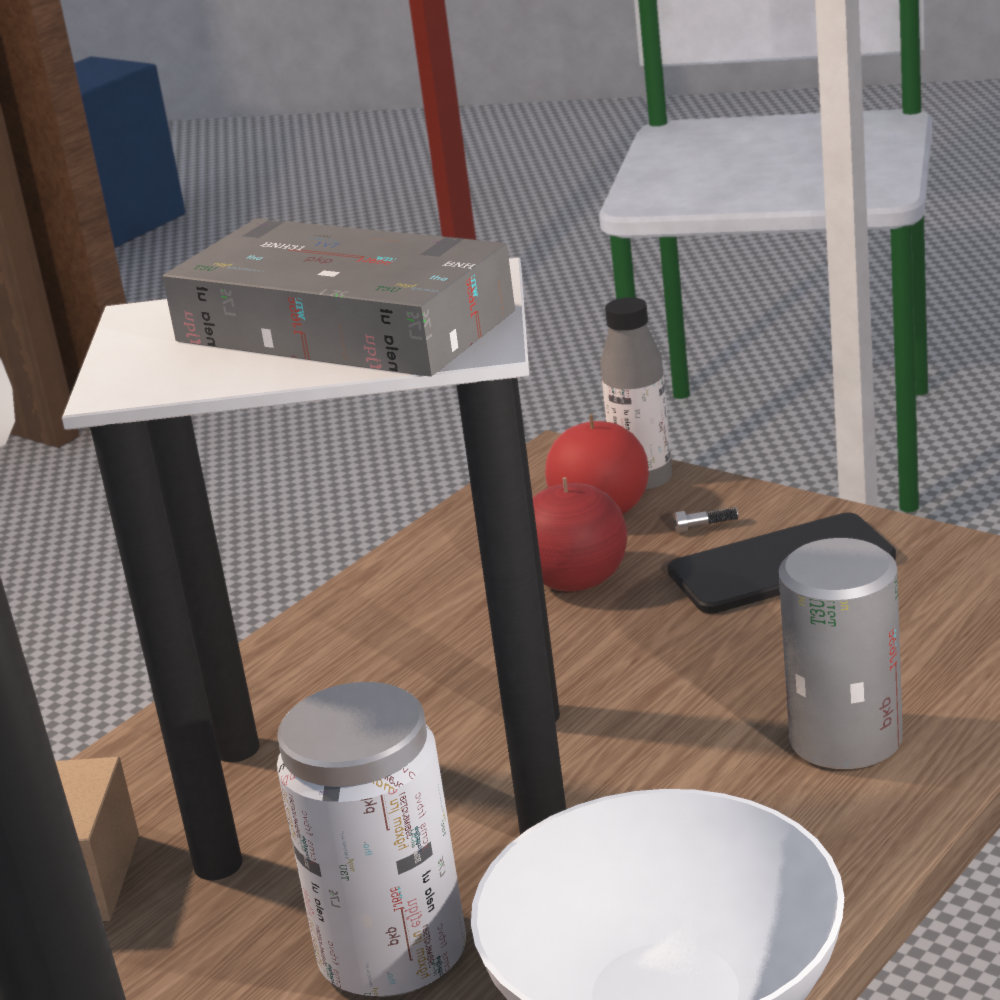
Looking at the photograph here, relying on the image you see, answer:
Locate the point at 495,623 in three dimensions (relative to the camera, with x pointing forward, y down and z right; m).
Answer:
(1.108, 0.066, -0.002)

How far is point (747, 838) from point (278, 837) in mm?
287

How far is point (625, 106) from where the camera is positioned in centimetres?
476.0

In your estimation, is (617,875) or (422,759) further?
(617,875)

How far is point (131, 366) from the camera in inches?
42.80

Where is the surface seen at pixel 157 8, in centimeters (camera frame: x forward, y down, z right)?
(495.8, -117.6, -81.9)

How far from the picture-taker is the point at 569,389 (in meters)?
3.446

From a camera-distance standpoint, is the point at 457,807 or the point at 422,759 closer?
the point at 422,759

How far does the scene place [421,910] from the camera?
105.0 cm

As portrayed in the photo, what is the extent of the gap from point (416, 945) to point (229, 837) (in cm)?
16.4

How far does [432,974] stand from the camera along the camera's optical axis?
1.070 metres

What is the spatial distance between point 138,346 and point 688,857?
40.0cm

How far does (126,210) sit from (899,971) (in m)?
2.729

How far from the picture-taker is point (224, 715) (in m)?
1.265

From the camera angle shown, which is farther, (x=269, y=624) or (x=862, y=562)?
(x=269, y=624)

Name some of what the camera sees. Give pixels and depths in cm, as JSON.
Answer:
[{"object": "bottle", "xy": [636, 383], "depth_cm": 149.2}, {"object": "phone", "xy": [758, 562], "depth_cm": 140.3}]

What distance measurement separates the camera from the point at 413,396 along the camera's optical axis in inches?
137.59

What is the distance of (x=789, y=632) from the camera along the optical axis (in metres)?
1.173
